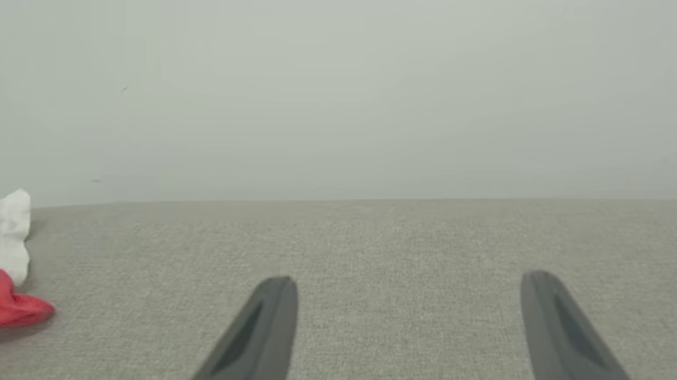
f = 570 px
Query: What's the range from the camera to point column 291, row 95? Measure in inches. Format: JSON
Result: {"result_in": 25.9}
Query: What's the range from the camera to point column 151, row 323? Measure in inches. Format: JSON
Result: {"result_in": 12.9}
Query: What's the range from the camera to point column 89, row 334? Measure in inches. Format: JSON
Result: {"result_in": 12.8}
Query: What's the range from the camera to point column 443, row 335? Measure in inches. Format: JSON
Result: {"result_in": 11.6}
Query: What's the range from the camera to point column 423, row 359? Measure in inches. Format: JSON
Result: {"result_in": 11.0}
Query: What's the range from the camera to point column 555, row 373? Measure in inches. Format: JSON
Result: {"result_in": 3.0}
